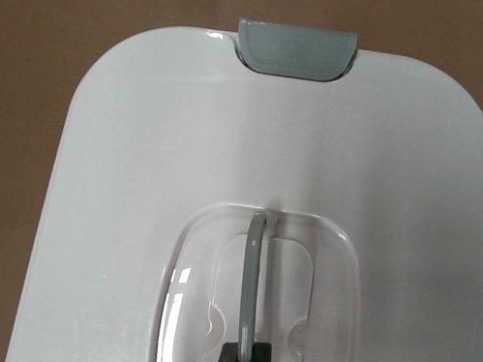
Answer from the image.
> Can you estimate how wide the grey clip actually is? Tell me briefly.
Close to 2.5 centimeters.
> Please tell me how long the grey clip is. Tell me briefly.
close to 6.0 centimeters
